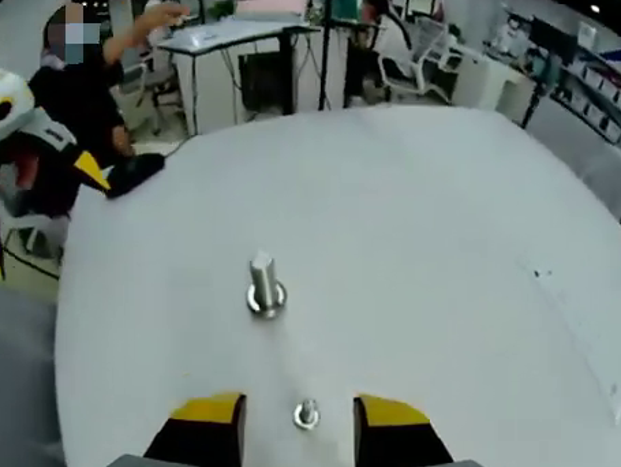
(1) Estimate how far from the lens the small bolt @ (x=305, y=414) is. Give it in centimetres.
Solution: Approx. 19cm
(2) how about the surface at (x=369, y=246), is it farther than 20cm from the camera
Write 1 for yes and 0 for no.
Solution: 1
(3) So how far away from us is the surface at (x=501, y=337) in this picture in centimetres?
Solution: Approx. 24cm
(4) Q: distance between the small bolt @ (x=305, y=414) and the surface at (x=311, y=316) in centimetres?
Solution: Approx. 9cm
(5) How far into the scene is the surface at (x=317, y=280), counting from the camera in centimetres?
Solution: Approx. 28cm
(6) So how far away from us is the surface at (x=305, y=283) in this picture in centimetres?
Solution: Approx. 28cm
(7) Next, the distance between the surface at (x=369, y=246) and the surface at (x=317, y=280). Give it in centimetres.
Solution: Approx. 8cm
